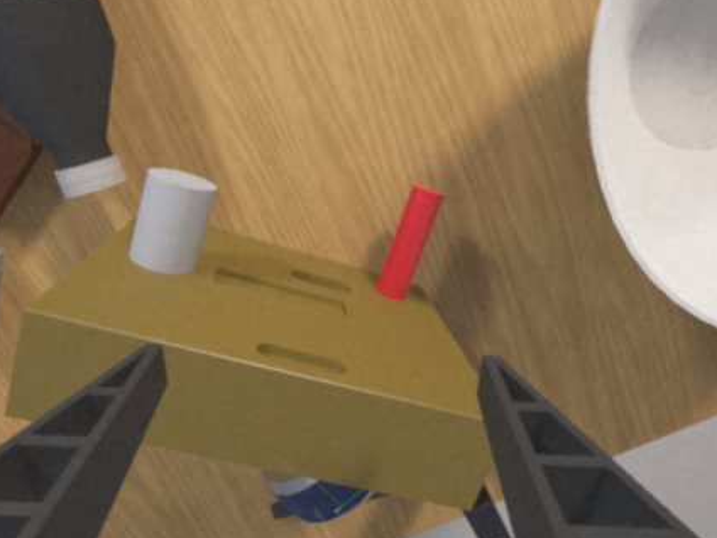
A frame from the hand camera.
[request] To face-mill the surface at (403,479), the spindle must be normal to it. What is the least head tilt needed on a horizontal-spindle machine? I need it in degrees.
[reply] 90
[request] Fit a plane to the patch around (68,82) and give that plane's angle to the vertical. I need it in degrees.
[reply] 48
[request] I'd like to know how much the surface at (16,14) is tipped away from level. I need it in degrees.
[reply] 16
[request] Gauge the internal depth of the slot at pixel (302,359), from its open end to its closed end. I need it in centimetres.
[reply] 0.4
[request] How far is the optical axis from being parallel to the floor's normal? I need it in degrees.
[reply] 21
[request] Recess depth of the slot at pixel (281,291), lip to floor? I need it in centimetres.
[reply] 0.3
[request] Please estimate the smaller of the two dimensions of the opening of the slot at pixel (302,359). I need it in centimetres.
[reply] 1.1
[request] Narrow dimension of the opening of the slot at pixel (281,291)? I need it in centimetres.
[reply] 1.7
